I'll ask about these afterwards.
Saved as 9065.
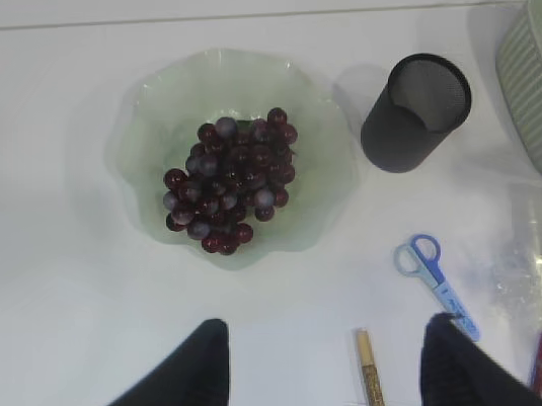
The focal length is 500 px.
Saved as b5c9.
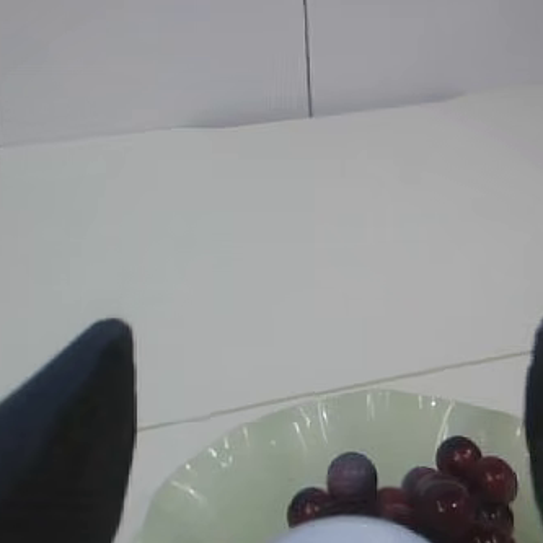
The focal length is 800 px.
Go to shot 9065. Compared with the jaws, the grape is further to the left in the image.
